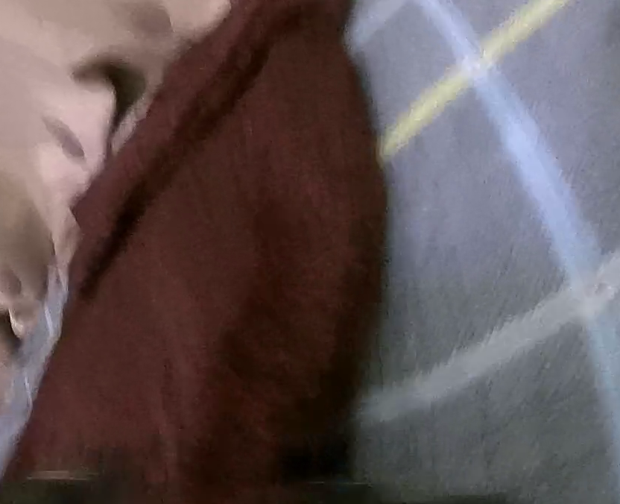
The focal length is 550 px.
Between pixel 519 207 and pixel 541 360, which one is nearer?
pixel 541 360

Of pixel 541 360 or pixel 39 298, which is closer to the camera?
pixel 541 360

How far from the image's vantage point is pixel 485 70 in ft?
0.63

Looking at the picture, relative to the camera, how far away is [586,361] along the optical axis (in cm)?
10.7

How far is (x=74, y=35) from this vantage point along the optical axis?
0.56m

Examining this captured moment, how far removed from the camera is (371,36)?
29.2cm

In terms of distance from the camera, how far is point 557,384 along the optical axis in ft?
0.36

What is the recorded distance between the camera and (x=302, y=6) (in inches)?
12.73

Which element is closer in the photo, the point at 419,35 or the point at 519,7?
the point at 519,7

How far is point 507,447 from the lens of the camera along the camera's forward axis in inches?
4.43

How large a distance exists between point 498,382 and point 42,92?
2.324ft

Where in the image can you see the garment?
(244, 288)

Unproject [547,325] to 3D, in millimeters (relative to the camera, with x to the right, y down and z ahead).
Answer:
(56, 15, 120)

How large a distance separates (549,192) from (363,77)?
15.5 cm

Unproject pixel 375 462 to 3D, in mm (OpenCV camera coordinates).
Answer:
(19, 56, 142)

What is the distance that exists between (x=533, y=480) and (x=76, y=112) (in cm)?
70.6

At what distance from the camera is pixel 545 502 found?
97 mm

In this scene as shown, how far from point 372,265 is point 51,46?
53.4 centimetres
